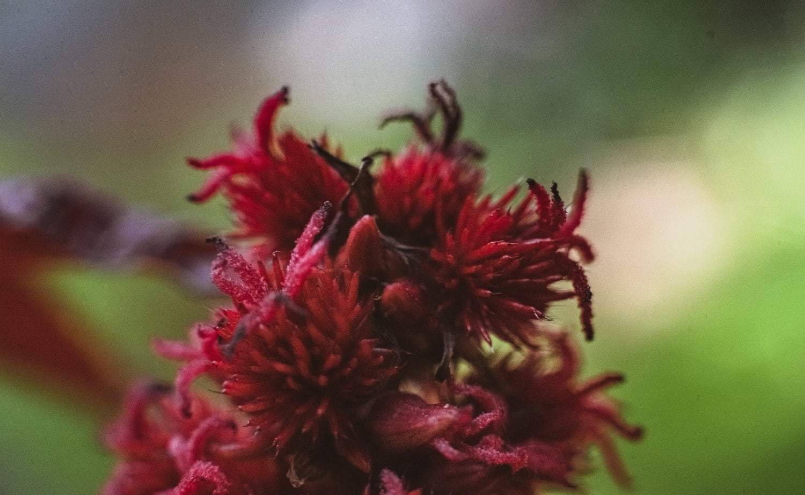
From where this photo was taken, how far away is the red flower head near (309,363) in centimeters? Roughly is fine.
approx. 8 cm
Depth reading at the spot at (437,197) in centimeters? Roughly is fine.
approx. 9 cm
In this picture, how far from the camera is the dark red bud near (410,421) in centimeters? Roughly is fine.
approx. 8 cm
